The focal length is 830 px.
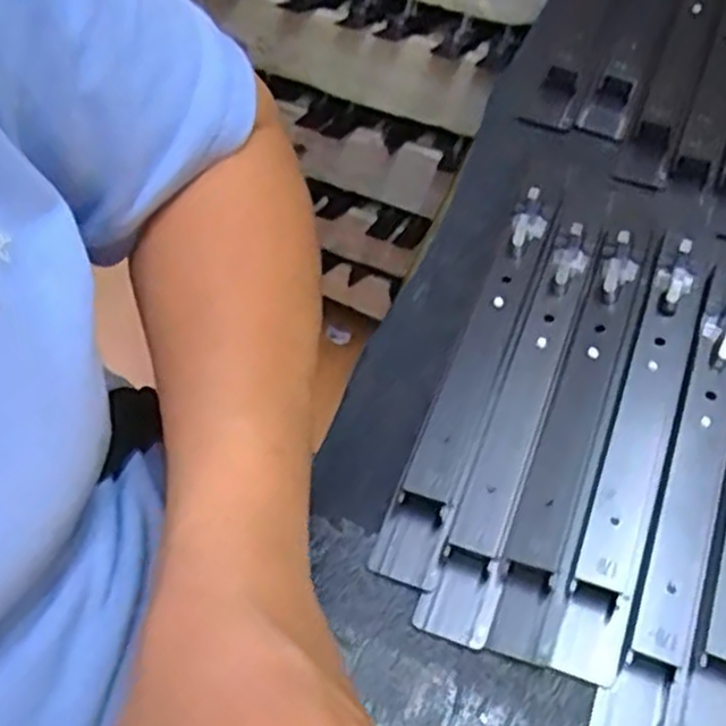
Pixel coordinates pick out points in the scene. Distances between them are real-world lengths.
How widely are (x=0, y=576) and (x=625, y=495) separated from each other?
0.664 feet

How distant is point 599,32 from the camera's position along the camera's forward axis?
16.51 inches

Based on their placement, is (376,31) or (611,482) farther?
(376,31)

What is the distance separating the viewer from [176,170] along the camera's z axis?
0.976 feet

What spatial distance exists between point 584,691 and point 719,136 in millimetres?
267

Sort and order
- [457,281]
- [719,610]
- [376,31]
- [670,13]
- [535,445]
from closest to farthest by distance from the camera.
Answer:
[719,610]
[535,445]
[457,281]
[670,13]
[376,31]

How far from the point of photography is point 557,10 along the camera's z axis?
0.435 meters

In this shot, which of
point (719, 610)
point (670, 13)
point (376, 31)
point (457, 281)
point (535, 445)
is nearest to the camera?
point (719, 610)

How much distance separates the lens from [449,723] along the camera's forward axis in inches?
10.43

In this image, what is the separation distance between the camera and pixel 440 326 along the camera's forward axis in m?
0.344

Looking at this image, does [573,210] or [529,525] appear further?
[573,210]

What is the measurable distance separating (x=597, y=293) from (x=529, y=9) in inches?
17.05

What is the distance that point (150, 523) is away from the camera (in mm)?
332

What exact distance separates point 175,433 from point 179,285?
59mm

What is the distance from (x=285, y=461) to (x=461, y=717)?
0.101m

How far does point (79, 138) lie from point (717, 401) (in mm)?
245

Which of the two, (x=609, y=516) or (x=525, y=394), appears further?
(x=525, y=394)

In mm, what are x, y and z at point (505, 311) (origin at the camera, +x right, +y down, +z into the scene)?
(58, -21, 335)

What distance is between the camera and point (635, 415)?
1.015 ft

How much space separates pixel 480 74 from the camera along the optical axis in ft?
2.372

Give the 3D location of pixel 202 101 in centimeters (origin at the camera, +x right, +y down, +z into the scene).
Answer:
(-5.7, -9.3, 29.5)

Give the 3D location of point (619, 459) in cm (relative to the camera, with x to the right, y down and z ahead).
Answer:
(9.2, 3.5, 29.7)

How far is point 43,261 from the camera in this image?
0.242 m
